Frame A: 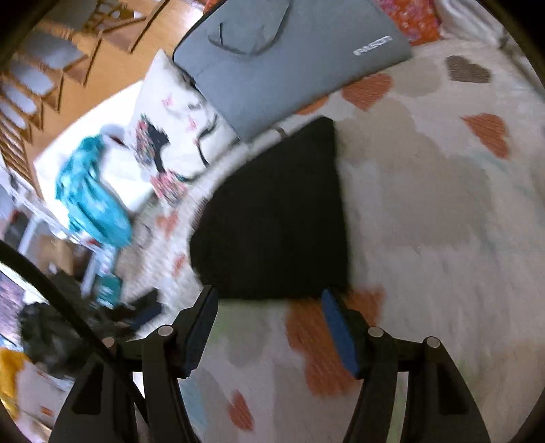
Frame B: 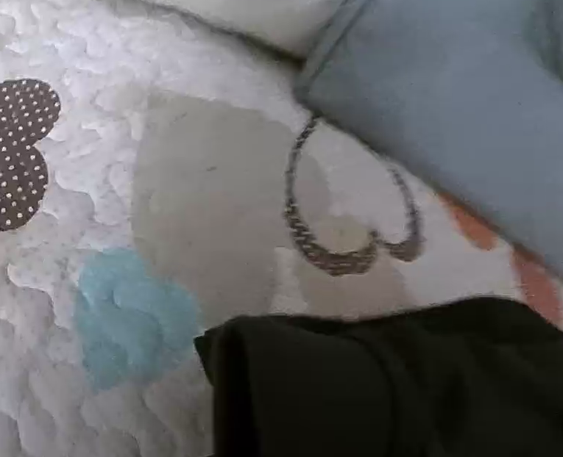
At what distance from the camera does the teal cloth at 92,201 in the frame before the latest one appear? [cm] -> Roughly 55.5 centimetres.
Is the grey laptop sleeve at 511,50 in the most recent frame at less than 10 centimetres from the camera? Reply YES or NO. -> NO.
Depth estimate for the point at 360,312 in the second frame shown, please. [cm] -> I'd estimate 22.2 centimetres.
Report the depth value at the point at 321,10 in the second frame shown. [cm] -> Looks like 25.4 centimetres.
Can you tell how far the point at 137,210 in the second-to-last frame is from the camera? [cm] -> I'd say 71.0 centimetres.
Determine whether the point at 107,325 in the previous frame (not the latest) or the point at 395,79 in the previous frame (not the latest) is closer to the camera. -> Going with the point at 107,325 in the previous frame (not the latest).
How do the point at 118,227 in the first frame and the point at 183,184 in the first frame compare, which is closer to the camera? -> Should be the point at 183,184 in the first frame.
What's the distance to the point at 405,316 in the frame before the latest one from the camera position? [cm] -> Approximately 11.3 centimetres.
